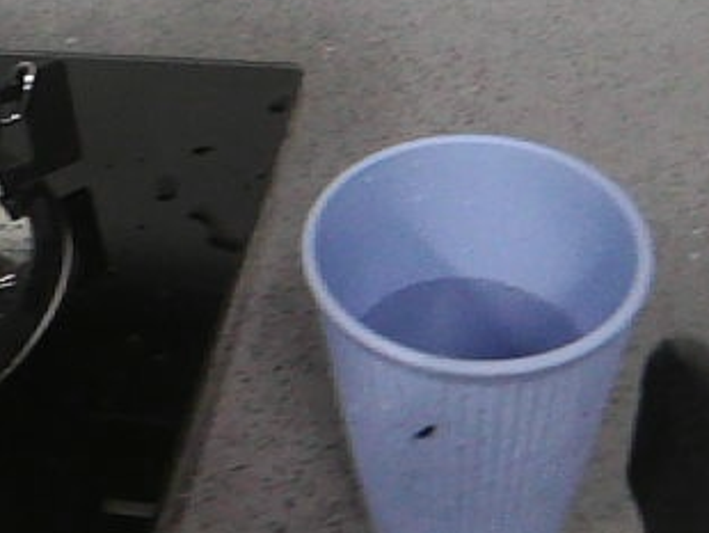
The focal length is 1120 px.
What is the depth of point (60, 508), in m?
0.342
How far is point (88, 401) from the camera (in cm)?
37.4
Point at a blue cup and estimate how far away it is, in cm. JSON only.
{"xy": [479, 266], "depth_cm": 32.1}
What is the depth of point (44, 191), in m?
0.452
